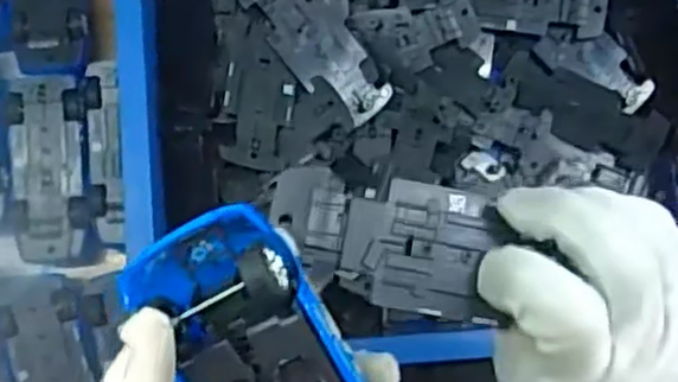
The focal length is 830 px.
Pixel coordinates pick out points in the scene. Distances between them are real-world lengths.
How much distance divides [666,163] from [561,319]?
39.4 centimetres

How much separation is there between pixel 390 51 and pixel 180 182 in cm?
18.0

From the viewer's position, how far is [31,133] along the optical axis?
57.4 centimetres

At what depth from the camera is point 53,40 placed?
58.0 cm

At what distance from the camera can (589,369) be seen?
0.281 metres

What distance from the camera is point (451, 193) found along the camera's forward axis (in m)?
0.312

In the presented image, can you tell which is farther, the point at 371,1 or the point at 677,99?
the point at 677,99

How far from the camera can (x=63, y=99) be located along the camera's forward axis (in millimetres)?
573

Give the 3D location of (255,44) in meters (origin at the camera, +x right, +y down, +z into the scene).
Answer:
(-0.056, -0.098, 0.562)

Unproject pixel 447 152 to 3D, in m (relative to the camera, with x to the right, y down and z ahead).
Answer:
(0.081, -0.029, 0.626)

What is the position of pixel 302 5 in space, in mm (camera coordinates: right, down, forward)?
(-25, -126, 566)

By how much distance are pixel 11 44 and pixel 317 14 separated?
0.216m

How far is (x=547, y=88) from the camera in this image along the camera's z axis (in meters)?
0.633

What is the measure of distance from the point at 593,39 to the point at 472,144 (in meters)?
0.117

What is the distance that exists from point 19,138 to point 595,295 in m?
0.433

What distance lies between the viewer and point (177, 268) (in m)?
0.276

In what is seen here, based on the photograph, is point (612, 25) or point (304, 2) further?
point (612, 25)

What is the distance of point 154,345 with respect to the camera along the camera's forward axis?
9.50 inches

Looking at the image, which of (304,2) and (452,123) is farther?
(452,123)

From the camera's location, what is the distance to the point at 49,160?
57.3 centimetres

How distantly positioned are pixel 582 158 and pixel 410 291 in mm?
371
